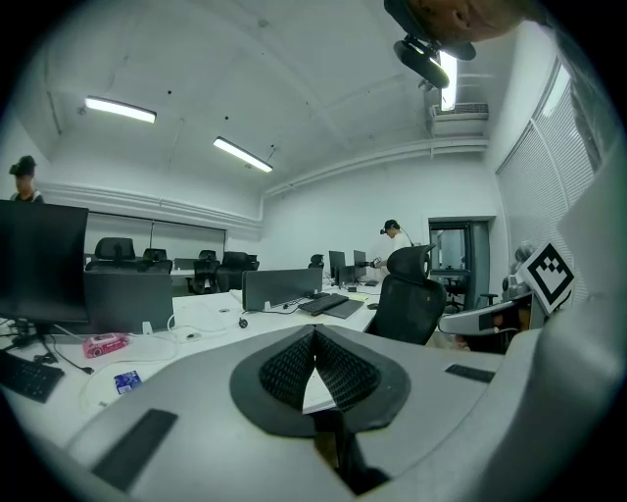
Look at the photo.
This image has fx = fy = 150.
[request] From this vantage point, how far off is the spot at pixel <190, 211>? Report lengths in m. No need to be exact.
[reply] 2.43 metres
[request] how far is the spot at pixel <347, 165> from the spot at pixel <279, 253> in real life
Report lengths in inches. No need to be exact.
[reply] 100 inches
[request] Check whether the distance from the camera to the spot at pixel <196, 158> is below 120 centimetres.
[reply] nope
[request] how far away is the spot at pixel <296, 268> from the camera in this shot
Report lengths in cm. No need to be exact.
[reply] 339 centimetres
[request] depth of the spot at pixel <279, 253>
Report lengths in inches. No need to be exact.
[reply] 147 inches
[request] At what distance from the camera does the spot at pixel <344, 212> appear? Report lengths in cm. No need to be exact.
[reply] 283 centimetres
